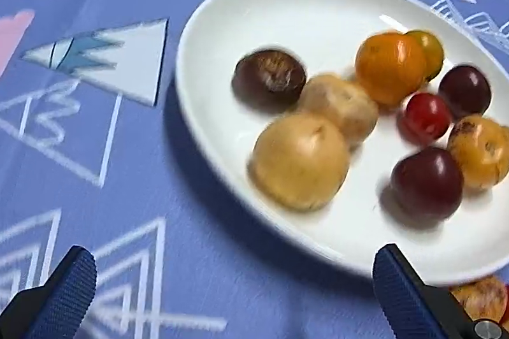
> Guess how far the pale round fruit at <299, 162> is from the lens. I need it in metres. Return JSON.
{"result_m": 0.171}
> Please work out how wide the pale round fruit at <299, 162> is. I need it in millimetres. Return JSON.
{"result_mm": 45}
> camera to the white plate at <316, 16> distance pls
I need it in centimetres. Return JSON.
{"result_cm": 29.5}
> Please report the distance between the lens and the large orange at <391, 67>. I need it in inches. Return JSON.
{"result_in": 8.9}
